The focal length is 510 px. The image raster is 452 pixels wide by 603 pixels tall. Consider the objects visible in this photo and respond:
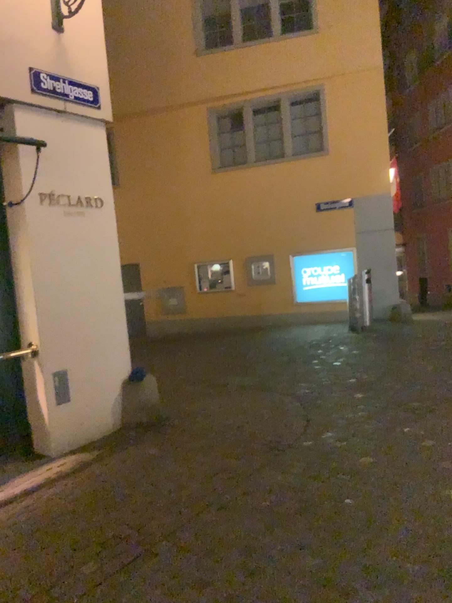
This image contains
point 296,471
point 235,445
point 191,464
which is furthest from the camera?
point 235,445

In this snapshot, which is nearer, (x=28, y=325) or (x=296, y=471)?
(x=296, y=471)

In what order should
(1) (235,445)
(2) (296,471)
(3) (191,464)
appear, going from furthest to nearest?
(1) (235,445) → (3) (191,464) → (2) (296,471)

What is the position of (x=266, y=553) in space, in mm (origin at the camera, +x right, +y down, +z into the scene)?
(214, 1349, 2637)

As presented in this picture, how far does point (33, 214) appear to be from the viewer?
4.39 metres

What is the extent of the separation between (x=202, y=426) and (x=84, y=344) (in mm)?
1364

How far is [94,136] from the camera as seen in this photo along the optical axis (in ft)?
16.1

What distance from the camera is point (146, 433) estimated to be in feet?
15.5

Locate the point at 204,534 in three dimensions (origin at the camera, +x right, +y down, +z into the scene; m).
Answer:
(-0.12, 1.37, 2.90)

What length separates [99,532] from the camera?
3057mm

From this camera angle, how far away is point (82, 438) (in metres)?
4.65

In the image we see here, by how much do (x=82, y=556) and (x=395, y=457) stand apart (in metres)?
2.22

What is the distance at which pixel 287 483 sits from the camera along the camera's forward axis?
136 inches

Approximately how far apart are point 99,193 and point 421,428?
3610 mm

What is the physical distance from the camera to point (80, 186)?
4.75 m

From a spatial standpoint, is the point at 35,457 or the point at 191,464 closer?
the point at 191,464

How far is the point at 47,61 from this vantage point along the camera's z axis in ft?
14.6

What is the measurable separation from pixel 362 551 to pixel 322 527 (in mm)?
300

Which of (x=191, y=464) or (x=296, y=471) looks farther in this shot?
(x=191, y=464)

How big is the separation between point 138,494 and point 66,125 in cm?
328

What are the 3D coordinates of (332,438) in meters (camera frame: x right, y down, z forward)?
(0.89, 1.19, 4.19)

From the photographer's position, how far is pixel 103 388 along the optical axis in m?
4.89

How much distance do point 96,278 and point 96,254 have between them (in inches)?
8.9
